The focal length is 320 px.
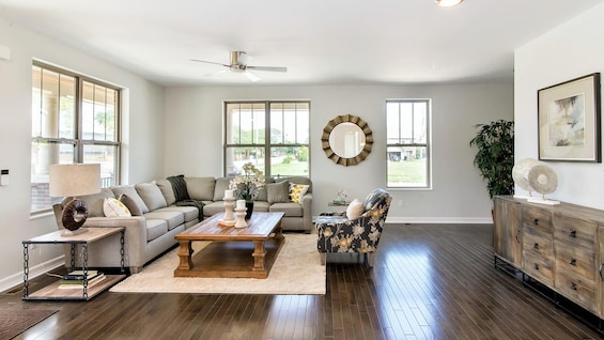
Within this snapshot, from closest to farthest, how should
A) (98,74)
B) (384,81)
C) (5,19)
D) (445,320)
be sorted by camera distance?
(445,320)
(5,19)
(98,74)
(384,81)

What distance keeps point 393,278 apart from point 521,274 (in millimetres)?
1474

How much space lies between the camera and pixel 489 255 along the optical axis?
4175mm

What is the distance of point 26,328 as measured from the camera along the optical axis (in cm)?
244

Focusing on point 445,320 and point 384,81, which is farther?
point 384,81

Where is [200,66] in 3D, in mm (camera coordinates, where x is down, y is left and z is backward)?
(-1575, 1548, -4908)

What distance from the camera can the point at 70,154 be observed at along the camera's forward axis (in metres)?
4.32

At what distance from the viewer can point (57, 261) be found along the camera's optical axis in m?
3.87

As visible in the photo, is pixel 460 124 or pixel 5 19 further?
pixel 460 124

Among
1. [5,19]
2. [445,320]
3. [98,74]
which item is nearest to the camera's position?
[445,320]

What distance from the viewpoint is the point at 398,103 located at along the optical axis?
6.38 metres

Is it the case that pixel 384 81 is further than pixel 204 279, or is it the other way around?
pixel 384 81

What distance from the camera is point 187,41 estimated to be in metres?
3.81

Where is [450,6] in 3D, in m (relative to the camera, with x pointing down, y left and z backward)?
(-1.48, -1.35, -2.87)

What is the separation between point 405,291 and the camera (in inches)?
121

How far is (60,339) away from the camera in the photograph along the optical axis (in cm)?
230

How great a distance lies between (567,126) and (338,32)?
2.56 metres

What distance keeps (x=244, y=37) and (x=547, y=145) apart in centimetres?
362

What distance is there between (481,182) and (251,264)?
479 centimetres

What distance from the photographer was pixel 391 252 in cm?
433

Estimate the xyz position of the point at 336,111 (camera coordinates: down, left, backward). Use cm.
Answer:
(-114, -68, -627)

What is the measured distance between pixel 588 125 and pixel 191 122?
6.06 metres

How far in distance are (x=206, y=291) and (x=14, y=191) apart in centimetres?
226
